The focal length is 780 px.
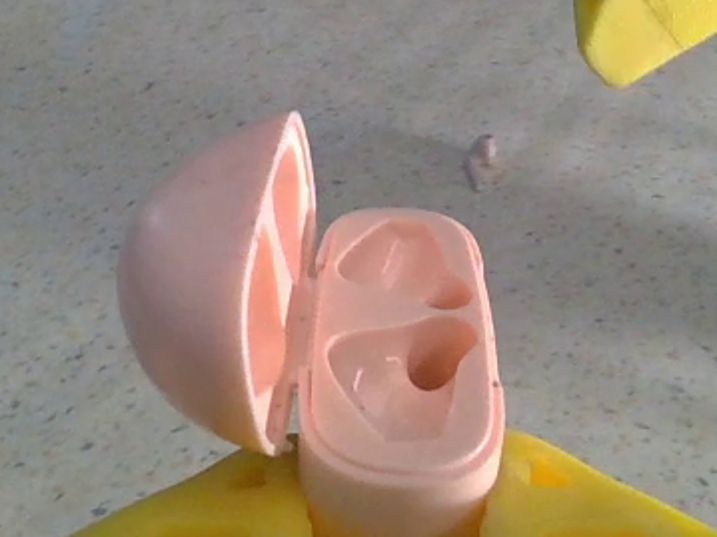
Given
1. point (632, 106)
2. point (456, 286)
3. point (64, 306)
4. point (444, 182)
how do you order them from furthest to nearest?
point (632, 106) > point (444, 182) > point (64, 306) > point (456, 286)

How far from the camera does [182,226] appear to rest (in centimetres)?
7.4

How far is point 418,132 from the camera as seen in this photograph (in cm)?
42.7

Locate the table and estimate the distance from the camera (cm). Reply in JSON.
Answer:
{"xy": [46, 22], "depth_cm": 46.9}

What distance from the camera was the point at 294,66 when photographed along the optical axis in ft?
1.498

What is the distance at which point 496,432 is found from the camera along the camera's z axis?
2.95 inches

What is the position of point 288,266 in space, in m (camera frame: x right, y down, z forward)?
(-0.008, 0.000, 0.089)

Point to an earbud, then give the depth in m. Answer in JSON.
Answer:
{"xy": [484, 160], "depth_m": 0.406}

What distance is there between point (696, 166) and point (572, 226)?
0.312 ft

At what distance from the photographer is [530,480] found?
7.8 cm

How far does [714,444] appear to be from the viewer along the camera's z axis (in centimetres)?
31.5

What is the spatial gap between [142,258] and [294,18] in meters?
0.446

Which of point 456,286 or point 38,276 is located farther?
point 38,276

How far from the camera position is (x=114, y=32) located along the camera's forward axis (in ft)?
1.531

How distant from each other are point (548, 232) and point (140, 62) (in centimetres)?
25.2

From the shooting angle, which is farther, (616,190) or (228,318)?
(616,190)

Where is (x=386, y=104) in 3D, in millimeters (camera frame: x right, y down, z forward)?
(16, -94, 440)

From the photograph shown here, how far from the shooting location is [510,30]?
1.635 ft

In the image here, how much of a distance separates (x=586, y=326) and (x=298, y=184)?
27.9cm

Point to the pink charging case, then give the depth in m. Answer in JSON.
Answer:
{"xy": [396, 342], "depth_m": 0.086}
